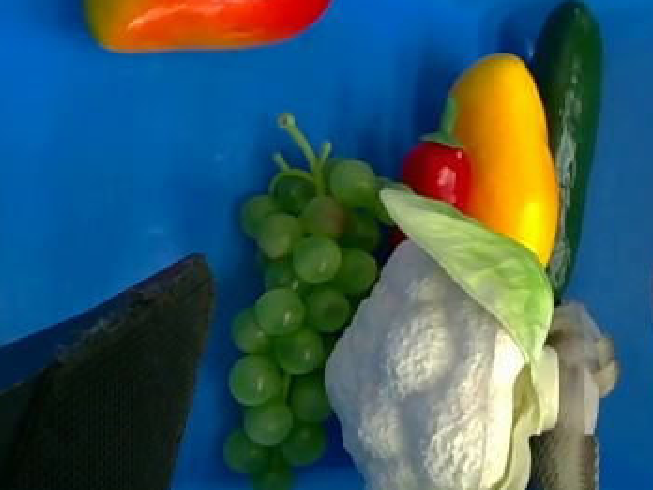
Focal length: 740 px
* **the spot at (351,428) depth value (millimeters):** 263
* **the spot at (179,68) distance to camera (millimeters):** 297
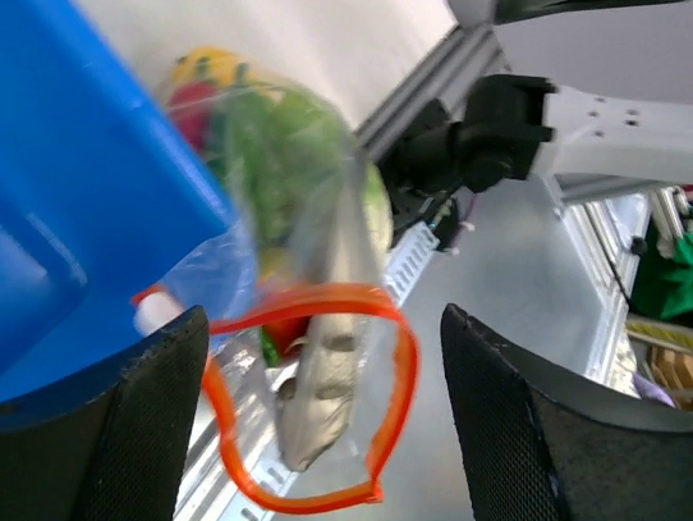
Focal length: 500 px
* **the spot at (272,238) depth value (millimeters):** 273
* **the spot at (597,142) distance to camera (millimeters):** 398
